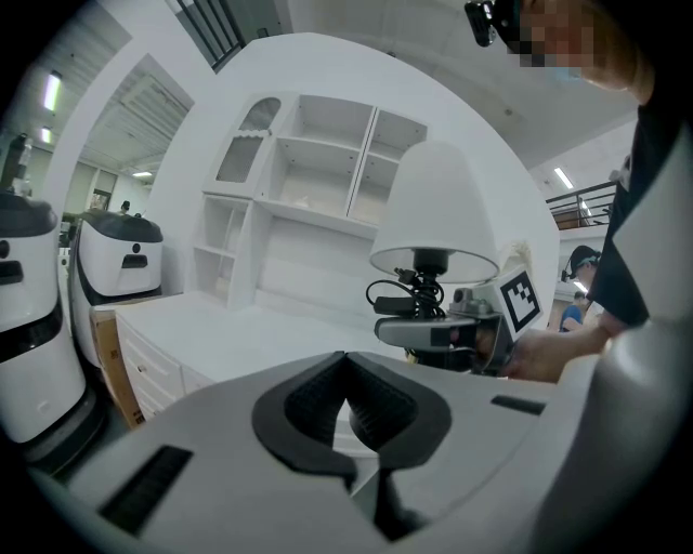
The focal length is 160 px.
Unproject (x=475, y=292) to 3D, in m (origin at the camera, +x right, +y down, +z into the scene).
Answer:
(0.159, 0.020, 0.172)

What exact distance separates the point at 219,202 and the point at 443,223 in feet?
3.158

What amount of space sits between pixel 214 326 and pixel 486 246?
757 mm

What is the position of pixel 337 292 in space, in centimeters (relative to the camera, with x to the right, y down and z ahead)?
(-5.5, 9.1, 89.4)

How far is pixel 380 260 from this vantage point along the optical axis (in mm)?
230

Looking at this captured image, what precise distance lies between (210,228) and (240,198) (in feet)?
0.901

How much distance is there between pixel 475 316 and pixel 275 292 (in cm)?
91.5

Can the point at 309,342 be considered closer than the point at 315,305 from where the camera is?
Yes

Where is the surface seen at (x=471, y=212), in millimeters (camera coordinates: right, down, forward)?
(130, -67, 140)

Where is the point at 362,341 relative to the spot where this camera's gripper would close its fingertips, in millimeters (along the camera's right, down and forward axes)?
(64, 262, 645)

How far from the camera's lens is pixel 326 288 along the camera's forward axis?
89.1cm

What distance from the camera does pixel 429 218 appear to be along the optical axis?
5.79 inches

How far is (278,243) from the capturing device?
86.9cm

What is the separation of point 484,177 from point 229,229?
70.80 inches

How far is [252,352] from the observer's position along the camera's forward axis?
0.452 metres

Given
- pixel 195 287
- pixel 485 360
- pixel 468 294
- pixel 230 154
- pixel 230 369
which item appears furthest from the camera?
pixel 195 287

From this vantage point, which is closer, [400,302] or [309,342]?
[400,302]

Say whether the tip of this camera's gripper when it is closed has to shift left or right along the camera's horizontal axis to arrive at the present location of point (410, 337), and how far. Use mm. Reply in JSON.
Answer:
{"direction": "right", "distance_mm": 60}

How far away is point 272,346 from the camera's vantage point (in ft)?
1.698

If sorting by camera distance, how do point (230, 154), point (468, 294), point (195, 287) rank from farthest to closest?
point (195, 287) → point (230, 154) → point (468, 294)

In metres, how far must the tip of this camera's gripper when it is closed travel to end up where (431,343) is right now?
0.093

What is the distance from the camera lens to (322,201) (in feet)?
2.795

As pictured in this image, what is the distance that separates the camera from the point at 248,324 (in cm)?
60.9

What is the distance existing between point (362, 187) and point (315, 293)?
2.148ft

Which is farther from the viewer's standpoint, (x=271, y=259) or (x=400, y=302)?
(x=271, y=259)

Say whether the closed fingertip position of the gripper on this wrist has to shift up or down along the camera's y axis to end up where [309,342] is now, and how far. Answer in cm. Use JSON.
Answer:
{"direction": "down", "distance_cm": 21.4}

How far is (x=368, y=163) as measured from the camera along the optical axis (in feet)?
2.240
